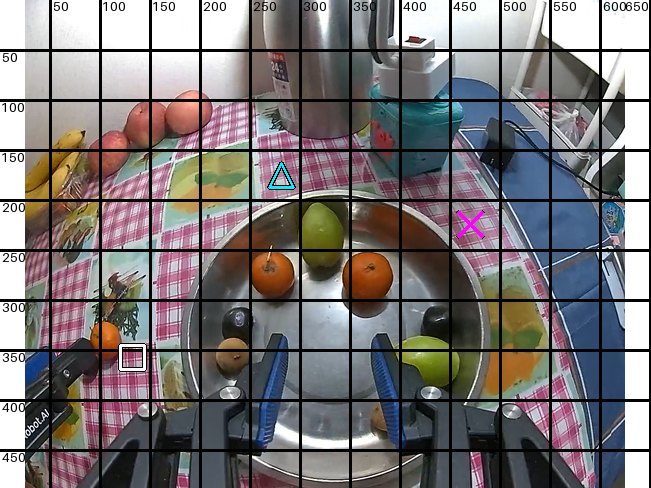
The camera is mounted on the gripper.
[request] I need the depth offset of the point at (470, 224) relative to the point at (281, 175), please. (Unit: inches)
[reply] -2
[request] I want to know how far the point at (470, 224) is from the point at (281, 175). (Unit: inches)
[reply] 8
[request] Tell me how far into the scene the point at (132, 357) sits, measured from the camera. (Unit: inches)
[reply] 8
